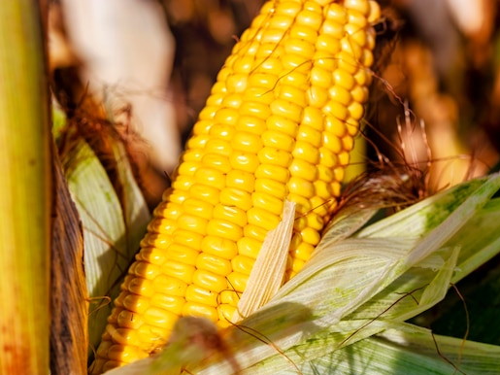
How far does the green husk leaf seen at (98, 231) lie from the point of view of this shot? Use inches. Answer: It's roughly 12.7 inches from the lens.
